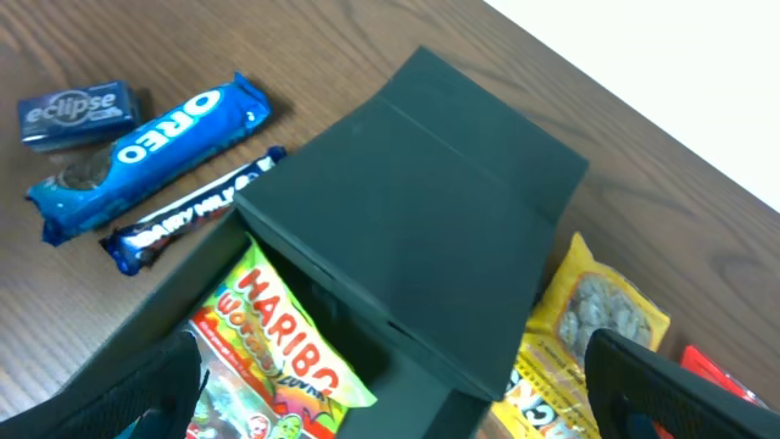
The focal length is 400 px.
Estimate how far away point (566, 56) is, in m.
0.42
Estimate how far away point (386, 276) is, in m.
0.25
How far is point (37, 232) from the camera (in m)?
0.29
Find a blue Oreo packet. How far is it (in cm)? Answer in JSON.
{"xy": [82, 196], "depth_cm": 26.8}
